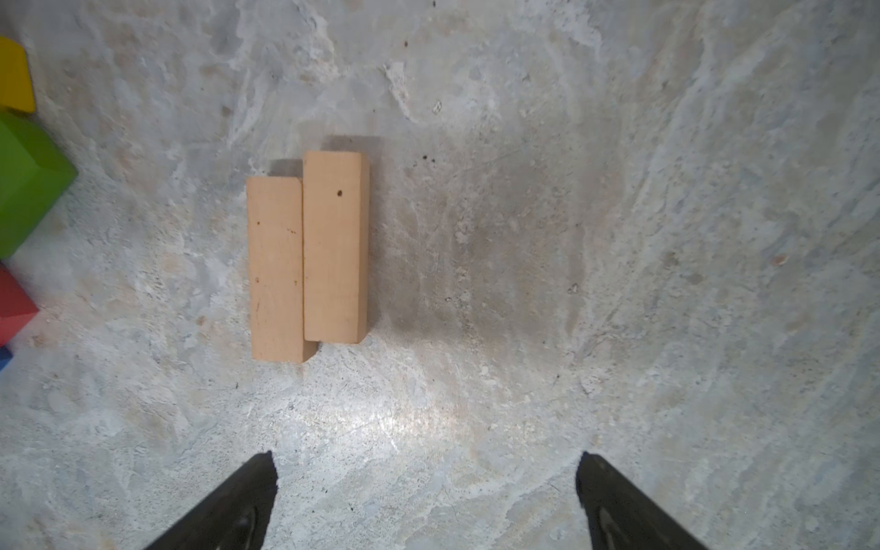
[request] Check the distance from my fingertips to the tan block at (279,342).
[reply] 83 mm
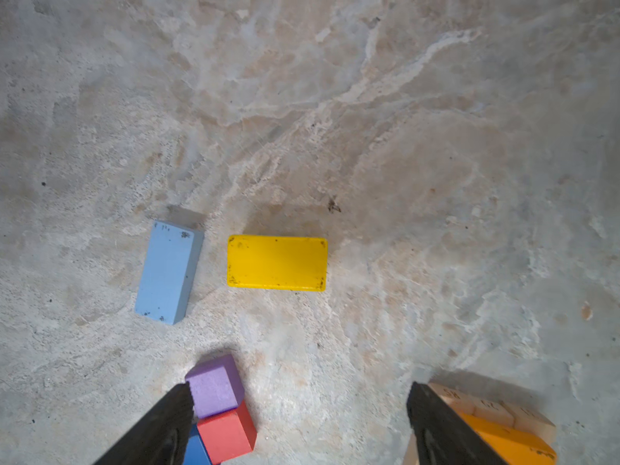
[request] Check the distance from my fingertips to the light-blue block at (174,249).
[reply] 122 mm
